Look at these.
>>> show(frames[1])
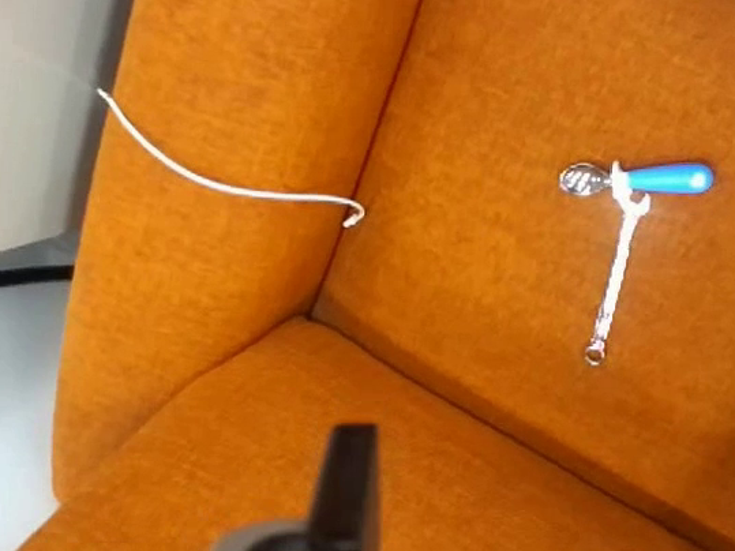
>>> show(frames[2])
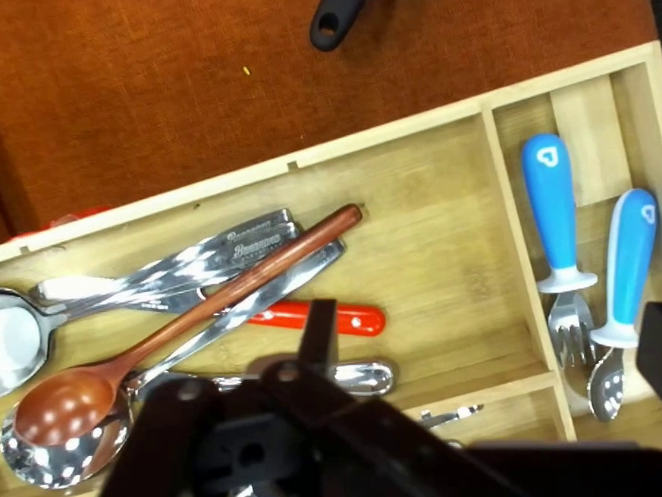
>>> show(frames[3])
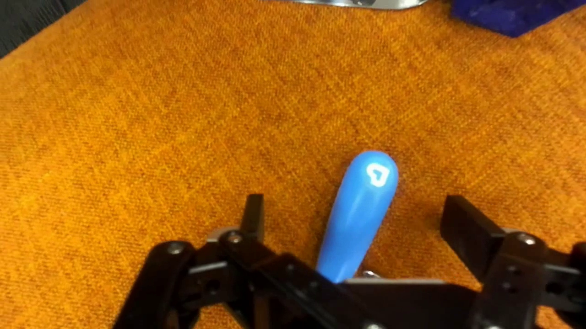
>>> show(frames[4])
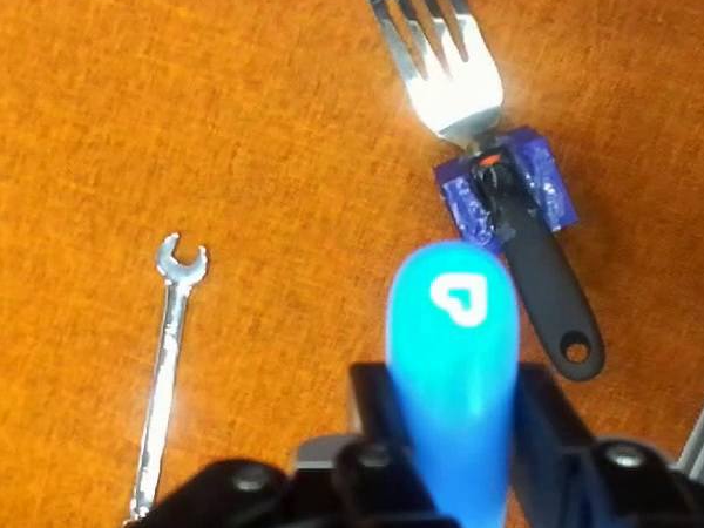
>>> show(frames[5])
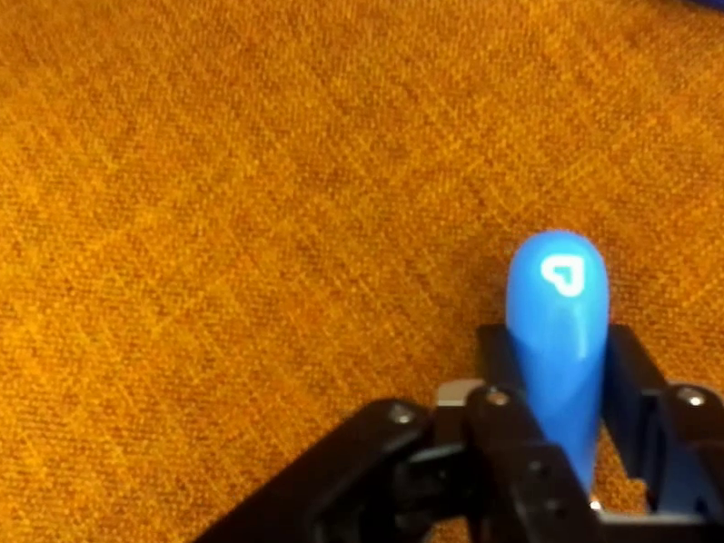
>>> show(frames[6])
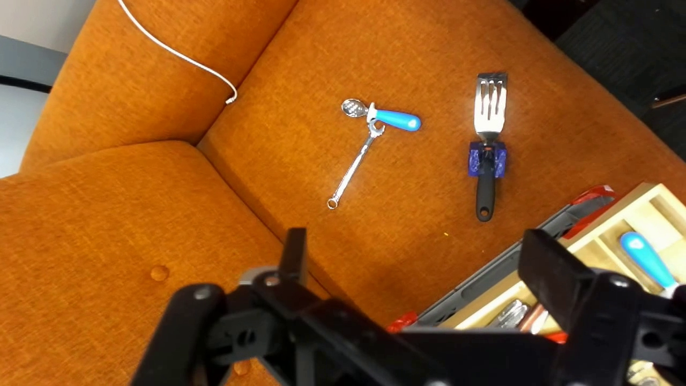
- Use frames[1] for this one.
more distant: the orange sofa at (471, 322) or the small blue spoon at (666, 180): the orange sofa
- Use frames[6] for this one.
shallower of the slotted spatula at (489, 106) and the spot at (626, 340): the spot at (626, 340)
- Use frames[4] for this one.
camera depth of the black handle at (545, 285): 38cm
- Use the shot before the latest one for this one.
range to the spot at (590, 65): 18cm
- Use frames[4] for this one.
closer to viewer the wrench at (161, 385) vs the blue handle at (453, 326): the blue handle
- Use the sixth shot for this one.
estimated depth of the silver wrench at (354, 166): 68cm
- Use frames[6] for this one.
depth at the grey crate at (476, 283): 63cm
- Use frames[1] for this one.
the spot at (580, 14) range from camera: 87cm
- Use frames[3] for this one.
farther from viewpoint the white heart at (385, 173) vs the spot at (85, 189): the spot at (85, 189)
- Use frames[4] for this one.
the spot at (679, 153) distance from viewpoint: 44cm
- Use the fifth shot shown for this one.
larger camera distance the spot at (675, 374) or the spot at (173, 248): the spot at (173, 248)
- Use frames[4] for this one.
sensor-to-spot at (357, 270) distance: 45cm
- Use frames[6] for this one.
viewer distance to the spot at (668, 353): 11cm
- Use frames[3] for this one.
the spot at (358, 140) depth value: 17cm
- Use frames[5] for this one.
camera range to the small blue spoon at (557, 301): 14cm
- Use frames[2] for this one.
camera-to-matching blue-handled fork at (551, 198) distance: 29cm
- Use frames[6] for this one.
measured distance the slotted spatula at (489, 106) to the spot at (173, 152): 54cm
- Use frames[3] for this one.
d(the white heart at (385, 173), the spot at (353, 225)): 3cm
